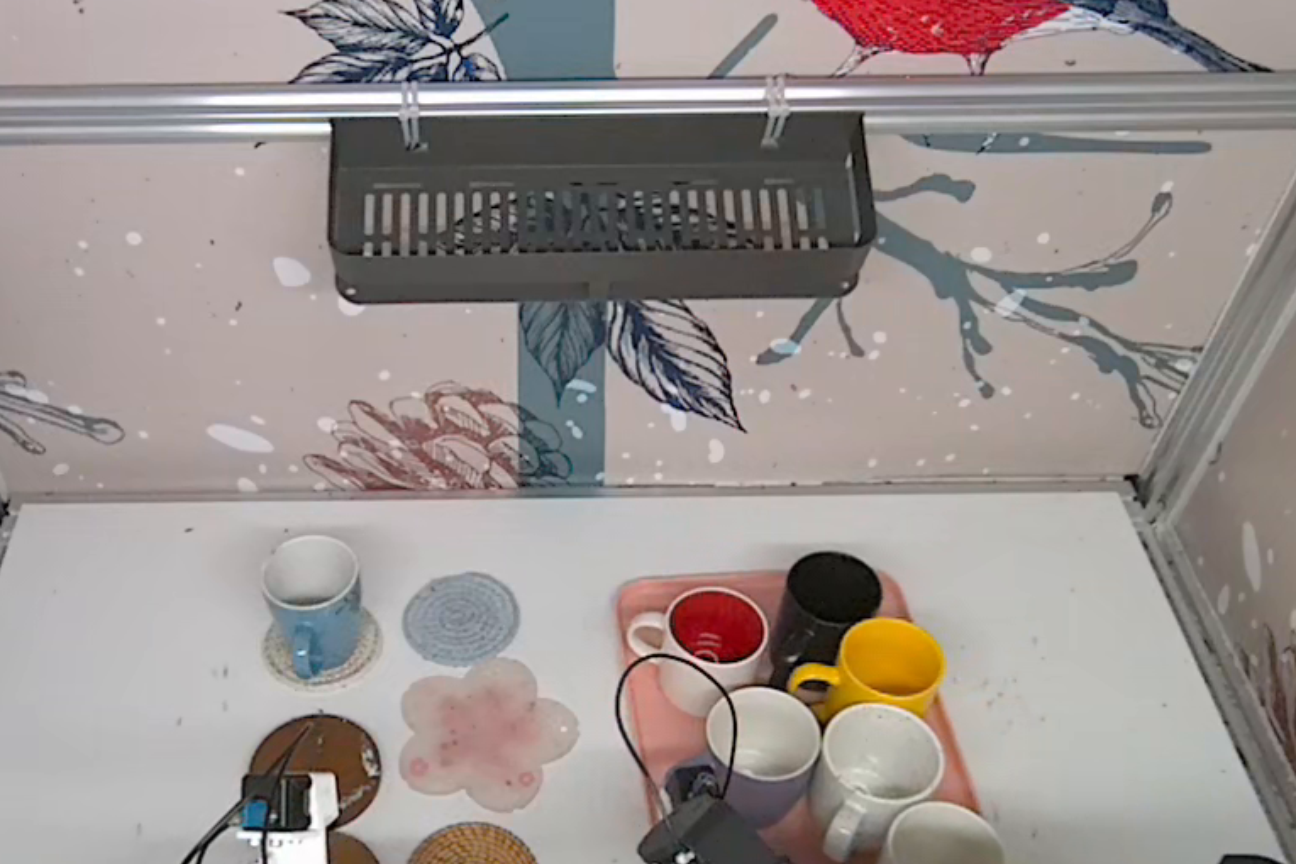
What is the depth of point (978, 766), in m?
1.03
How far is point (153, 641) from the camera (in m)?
1.12
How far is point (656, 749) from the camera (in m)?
1.07
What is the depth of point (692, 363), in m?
1.18
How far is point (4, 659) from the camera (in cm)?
111.7
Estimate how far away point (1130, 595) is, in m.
1.15
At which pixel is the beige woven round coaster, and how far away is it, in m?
(371, 642), 1.118 m
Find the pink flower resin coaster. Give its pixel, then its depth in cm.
(485, 732), 105.2 cm
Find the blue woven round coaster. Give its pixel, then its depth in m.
(463, 617), 1.126 m
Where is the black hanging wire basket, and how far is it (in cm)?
(424, 212), 108.5 cm
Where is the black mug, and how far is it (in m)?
(829, 590), 1.025 m
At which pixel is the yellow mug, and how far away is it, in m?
(881, 659), 1.019 m
